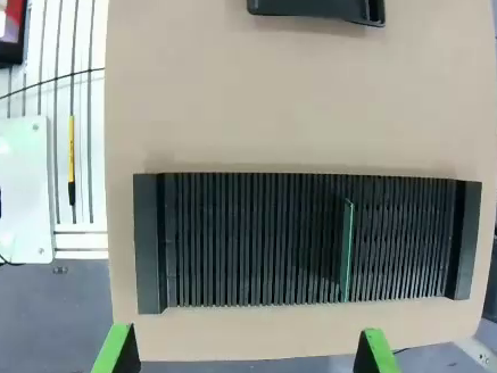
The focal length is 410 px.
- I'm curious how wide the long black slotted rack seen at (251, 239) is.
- 17.7 cm, roughly.
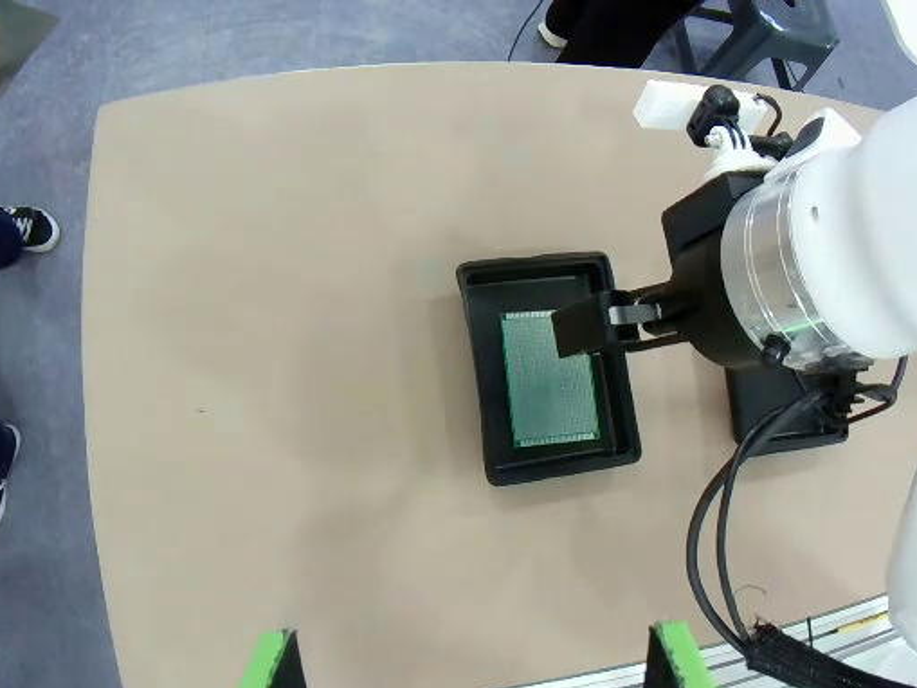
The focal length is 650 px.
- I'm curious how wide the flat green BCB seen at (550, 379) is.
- 7.8 cm, roughly.
